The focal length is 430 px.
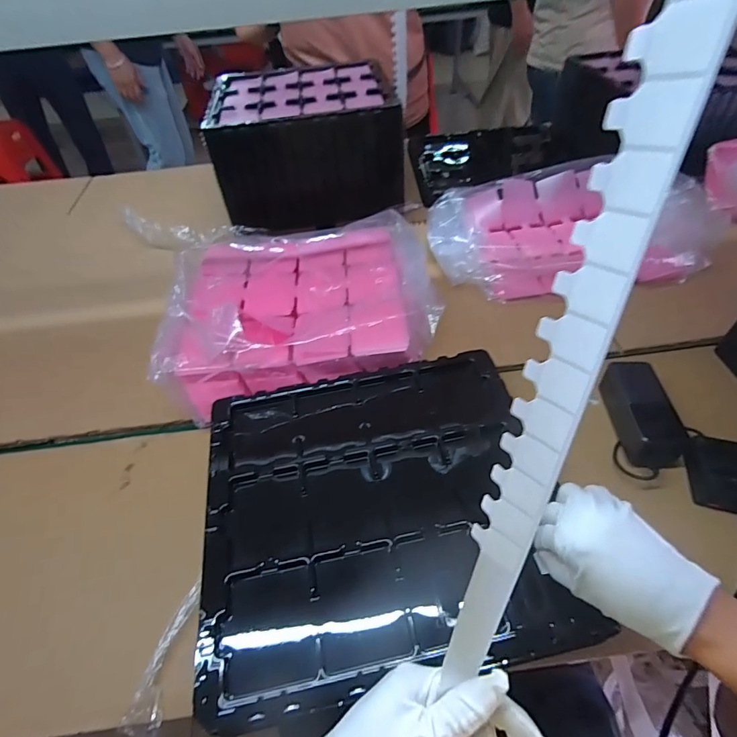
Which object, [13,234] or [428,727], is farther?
[13,234]

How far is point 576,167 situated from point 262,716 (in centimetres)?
100.5

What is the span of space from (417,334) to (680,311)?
0.466 meters

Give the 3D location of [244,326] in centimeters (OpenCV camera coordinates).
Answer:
(-16.7, -5.7, 57.6)

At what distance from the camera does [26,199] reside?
3.885 ft

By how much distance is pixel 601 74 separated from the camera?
0.969 metres

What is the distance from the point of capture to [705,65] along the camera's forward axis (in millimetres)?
127

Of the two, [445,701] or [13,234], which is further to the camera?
[13,234]

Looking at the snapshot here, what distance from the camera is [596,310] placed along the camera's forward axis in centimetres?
16.7

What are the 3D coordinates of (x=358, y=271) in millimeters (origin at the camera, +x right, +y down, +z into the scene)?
(-16, -158, 696)

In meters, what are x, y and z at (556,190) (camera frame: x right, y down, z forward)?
(0.385, -0.363, 0.872)

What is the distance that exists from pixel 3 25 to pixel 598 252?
0.523m

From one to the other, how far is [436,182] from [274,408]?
0.708 metres

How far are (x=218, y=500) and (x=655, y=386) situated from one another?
54.6 centimetres

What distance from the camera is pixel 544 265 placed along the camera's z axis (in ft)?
2.510

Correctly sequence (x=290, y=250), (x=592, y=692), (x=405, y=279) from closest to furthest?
(x=592, y=692) → (x=405, y=279) → (x=290, y=250)

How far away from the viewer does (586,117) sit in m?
1.036

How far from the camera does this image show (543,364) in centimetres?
19.0

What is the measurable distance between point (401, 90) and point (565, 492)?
1.016 meters

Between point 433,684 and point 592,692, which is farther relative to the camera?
point 592,692

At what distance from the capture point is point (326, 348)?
583mm

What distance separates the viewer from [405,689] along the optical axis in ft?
0.896

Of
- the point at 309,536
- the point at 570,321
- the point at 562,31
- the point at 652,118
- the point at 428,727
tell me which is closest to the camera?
the point at 652,118
